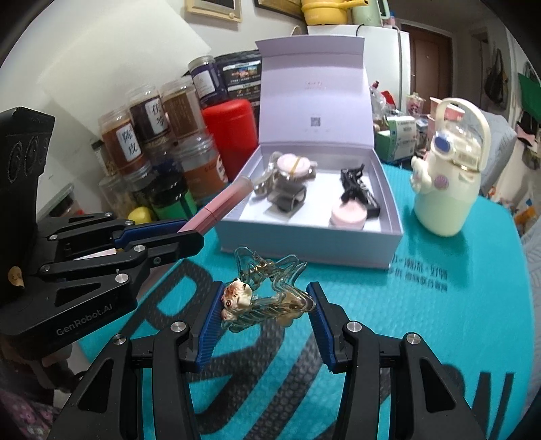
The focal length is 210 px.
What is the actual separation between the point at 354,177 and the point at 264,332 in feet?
0.827

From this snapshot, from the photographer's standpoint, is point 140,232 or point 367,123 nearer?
point 140,232

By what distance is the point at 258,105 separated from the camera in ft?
1.313

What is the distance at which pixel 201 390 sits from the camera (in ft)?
0.494

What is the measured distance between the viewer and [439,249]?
21.8 cm

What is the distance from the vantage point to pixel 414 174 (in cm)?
23.0

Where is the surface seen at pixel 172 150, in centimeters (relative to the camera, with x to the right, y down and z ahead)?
(-16.4, -13.9, 31.6)

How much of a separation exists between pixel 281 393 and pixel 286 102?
17.61 inches

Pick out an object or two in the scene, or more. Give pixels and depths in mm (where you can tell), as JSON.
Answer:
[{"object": "small animal charm", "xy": [260, 298]}, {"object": "black clip", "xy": [355, 186], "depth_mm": 268}, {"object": "round pink compact", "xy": [348, 217], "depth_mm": 255}, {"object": "teal mat", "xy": [440, 322]}, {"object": "box", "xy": [304, 244], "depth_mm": 228}]

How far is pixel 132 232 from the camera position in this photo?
0.119 metres

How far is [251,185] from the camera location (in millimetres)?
157

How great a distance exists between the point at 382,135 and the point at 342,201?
23.7 centimetres

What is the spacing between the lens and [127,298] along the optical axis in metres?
0.076

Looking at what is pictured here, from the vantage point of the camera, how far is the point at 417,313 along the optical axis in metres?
0.169

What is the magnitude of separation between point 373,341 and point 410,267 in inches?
8.06

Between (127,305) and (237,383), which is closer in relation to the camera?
(127,305)

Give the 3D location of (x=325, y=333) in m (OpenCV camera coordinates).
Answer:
(0.024, 0.041, 0.074)

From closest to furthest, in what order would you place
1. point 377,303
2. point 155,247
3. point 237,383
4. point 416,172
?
1. point 155,247
2. point 237,383
3. point 377,303
4. point 416,172
